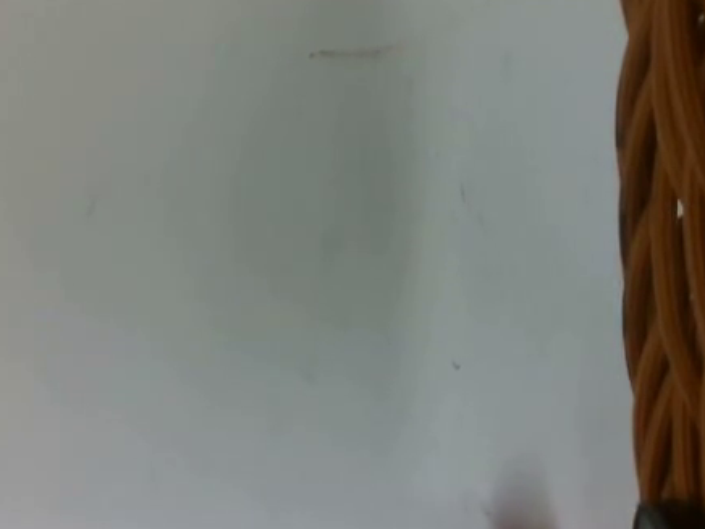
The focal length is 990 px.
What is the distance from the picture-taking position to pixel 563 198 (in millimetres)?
427

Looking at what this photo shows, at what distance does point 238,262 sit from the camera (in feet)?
1.158

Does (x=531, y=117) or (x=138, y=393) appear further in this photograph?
(x=531, y=117)

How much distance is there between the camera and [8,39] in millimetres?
323

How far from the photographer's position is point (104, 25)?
33.9cm

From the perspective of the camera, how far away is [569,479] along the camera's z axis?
1.361ft

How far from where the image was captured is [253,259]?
1.167 ft

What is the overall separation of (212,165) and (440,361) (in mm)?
118

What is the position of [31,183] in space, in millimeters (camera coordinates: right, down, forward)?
(-103, -26, 322)

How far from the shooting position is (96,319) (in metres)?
0.326

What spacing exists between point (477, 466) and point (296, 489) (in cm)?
8.0

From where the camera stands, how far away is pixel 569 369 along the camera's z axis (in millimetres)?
420

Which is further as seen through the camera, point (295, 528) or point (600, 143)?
point (600, 143)

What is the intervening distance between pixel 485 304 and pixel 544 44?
11.8 cm

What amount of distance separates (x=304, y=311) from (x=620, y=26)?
0.207m

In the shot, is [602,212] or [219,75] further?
[602,212]

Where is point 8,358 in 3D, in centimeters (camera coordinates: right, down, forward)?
(-10.8, 3.0, 31.2)

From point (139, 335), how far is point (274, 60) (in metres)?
0.113

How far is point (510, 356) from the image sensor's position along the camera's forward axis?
40.6cm

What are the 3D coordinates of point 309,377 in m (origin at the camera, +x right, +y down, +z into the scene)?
(-0.016, 0.041, 0.361)

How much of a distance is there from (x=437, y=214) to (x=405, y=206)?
0.015m
